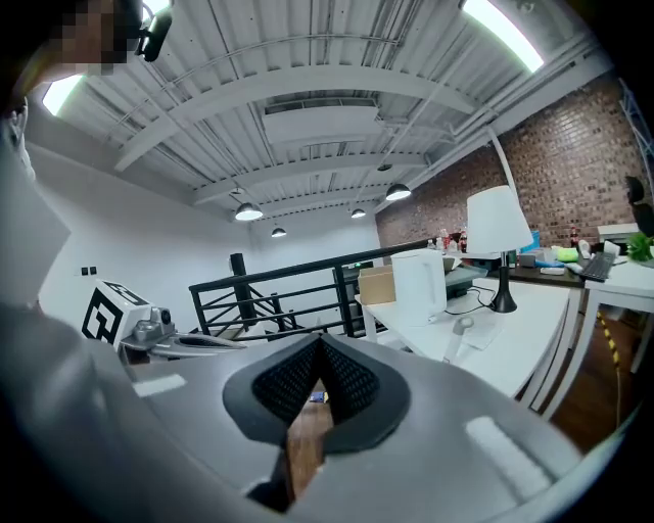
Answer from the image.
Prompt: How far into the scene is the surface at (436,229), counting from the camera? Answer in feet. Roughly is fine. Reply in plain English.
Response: Roughly 11 feet.

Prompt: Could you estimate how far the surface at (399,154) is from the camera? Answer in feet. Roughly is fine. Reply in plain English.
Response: I'd say 10 feet.

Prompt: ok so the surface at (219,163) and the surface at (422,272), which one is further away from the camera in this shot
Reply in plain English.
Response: The surface at (219,163) is deeper.

